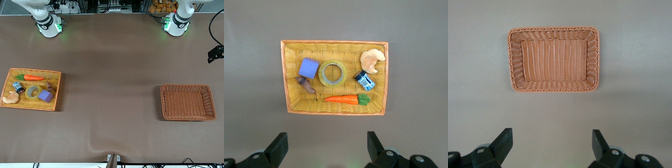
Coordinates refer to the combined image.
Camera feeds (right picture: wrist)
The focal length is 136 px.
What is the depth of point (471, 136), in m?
0.64
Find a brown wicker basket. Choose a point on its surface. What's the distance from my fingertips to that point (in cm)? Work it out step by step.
Where the fingertips would meet: pixel (552, 136), depth ≈ 16.4 cm
Brown wicker basket: pixel (553, 31), depth ≈ 50.7 cm
Ahead = object depth - fingertip depth = 50.7 - 16.4 = 34.3 cm
Right of the fingertips ≈ -1.8 cm
Down from the fingertips ≈ -26.5 cm
Total distance = √(ahead² + right² + down²) = √(34.3² + (-1.8)² + (-26.5)²) = 43.4 cm
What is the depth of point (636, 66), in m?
0.58
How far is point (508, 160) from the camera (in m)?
0.66
